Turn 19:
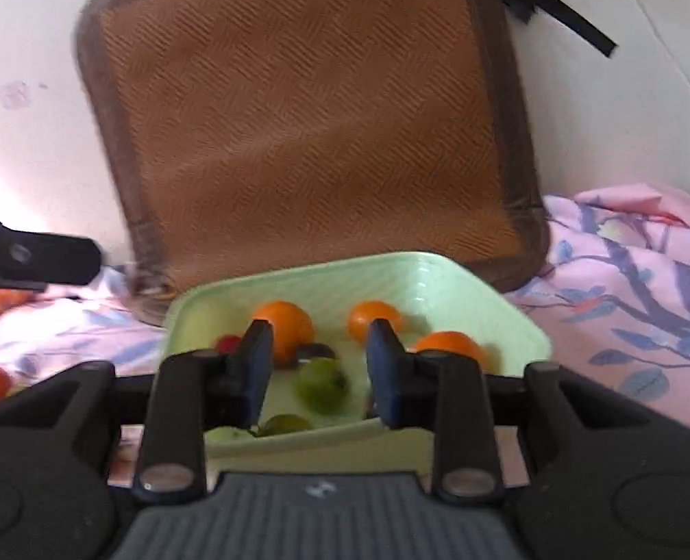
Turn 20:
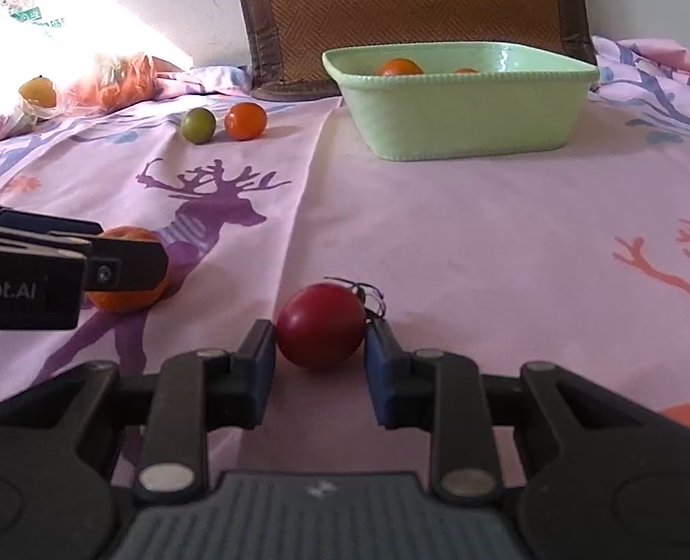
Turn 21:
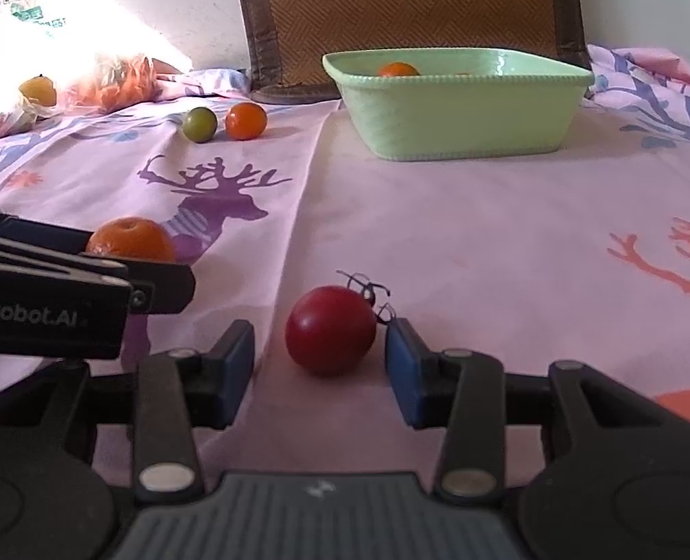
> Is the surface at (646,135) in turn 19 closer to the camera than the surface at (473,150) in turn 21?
No.
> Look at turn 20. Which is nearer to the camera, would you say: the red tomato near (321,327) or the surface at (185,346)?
red tomato near (321,327)
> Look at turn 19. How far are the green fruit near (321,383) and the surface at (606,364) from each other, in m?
0.162
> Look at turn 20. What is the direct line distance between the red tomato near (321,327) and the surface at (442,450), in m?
0.075
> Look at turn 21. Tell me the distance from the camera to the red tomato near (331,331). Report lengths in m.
0.149
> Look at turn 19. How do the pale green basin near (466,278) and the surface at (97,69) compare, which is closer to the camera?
pale green basin near (466,278)
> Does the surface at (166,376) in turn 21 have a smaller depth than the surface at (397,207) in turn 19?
Yes.
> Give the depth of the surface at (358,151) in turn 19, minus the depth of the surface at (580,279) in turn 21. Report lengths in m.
0.228
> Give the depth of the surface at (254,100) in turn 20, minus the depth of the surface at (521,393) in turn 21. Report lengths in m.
0.411
